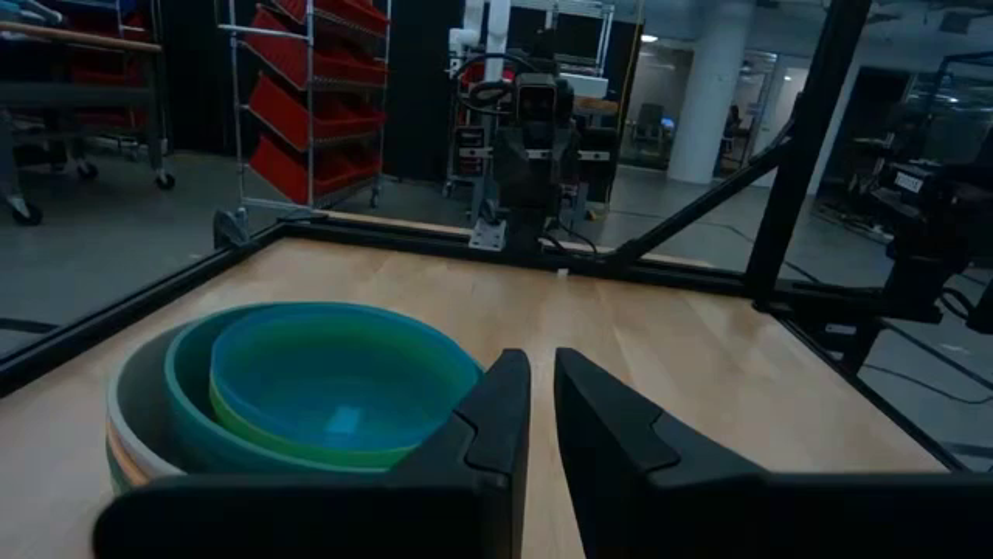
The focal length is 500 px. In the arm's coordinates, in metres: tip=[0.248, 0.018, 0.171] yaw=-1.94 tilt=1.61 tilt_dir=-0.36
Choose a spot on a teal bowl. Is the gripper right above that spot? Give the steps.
Teal bowl: at (343, 379)
Going straight down, the gripper lands: below the image
Error right in the image ~ -0.092 m
Error up in the image ~ 0.167 m
Image right, in the arm's axes = (cos(yaw), sin(yaw)) = (cos(-1.94), sin(-1.94)) = (-0.361, -0.933)
Image up, in the arm's axes = (-sin(yaw), cos(yaw)) = (0.933, -0.361)
Move = error right * image right + error up * image up = -0.092 * (-0.361, -0.933) + 0.167 * (0.933, -0.361) = (0.189, 0.026) m
Target = tip + move = (0.248, 0.018) + (0.189, 0.026) = (0.437, 0.044) m
Distance to move = sqrt(0.189**2 + 0.026**2) = 0.191 m
Lined up (within 0.02 m)? 0.191 >= 0.02, so no
